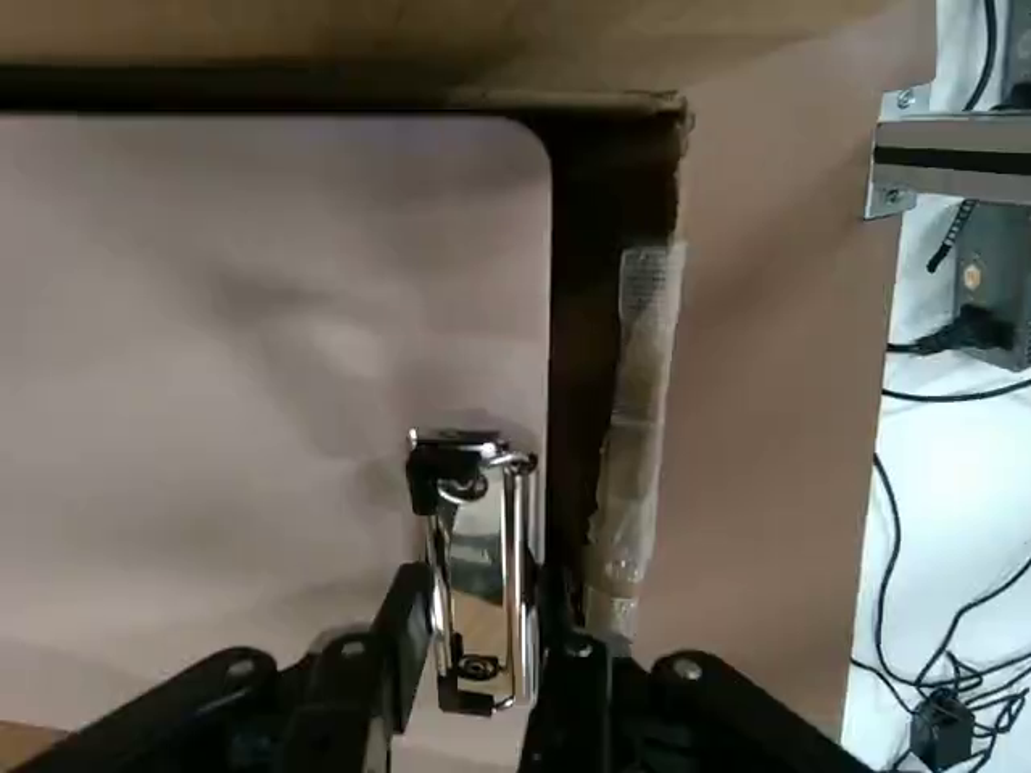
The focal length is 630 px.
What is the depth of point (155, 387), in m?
0.216
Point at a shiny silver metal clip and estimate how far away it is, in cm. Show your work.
Position in the image: (471, 483)
Edges: (433, 574), (540, 562)
Size in the image = sqrt((540 - 433)^2 + (574 - 562)^2) = 108 px
Real size ≈ 2.6 cm
Depth = focal length * real size / size in the image = 630 * 2.6 / 108 = 15.2 cm
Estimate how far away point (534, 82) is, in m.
0.323
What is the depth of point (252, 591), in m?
0.255
